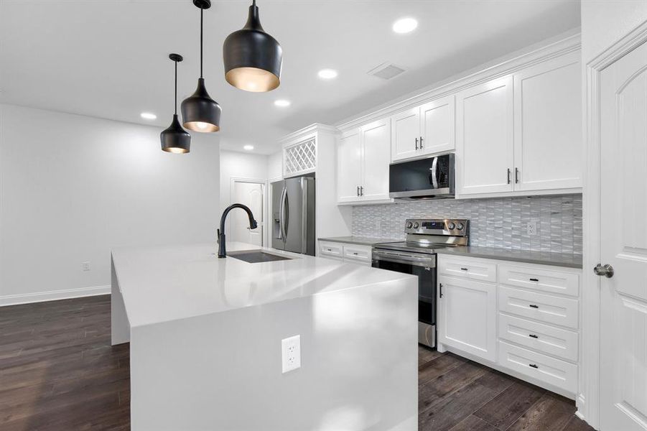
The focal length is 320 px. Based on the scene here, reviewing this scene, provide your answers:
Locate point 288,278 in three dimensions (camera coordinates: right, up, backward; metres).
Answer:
(-0.15, -0.27, -1.38)

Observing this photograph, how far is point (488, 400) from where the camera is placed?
202 cm

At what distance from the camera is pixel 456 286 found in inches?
103

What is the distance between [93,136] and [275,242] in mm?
2974

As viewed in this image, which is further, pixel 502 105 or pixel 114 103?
pixel 114 103

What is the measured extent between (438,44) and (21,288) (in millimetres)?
5567

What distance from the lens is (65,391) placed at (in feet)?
7.01

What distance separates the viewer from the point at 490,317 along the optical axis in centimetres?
238

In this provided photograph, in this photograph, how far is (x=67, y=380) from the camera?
2.28 m

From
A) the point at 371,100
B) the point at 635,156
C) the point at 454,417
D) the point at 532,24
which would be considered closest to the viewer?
the point at 635,156

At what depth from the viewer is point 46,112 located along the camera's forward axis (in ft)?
13.9

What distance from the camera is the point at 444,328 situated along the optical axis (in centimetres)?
269

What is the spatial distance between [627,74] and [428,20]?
3.95 ft

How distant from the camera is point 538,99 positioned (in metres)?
2.33

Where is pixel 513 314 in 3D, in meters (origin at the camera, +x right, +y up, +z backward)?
(1.34, -0.70, -2.25)

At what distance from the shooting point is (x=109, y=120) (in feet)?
15.1

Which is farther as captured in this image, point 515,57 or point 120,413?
point 515,57

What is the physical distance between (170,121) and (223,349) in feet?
15.0

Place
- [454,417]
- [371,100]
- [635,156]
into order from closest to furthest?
[635,156] → [454,417] → [371,100]

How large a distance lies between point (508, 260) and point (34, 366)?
367 cm

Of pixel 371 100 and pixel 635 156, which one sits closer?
pixel 635 156

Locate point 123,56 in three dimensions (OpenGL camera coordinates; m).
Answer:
(-1.72, 1.37, -2.75)

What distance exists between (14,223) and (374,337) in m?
5.02
